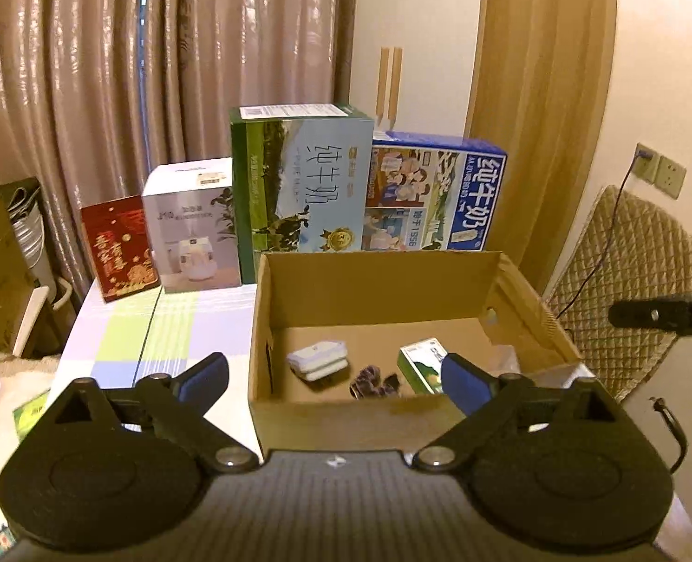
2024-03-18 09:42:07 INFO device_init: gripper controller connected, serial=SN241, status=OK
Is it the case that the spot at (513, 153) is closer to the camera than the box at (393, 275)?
No
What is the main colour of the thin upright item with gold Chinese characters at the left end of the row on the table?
Red
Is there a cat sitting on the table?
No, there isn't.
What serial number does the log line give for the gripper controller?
SN241
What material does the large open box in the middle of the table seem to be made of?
Cardboard
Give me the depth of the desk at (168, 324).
It's roughly 471 millimeters from the lens.
